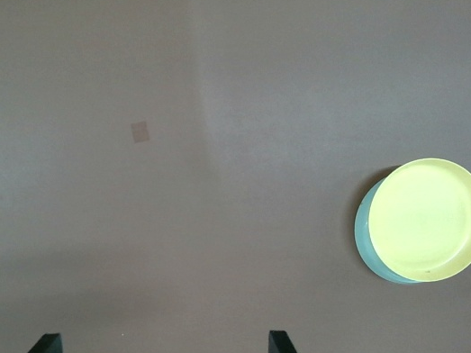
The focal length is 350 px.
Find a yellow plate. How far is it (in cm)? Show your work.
Pixel: (421, 215)
Edges: (421, 159), (421, 280)
Size in pixels = 280 − 159 = 121 px
True size ≈ 18.2 cm
Distance from the camera = focal length × true size ÷ size in pixels = 350 × 18.2 ÷ 121 = 52.6 cm
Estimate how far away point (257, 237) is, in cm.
54.5
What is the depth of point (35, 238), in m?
0.536
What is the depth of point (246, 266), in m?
0.547
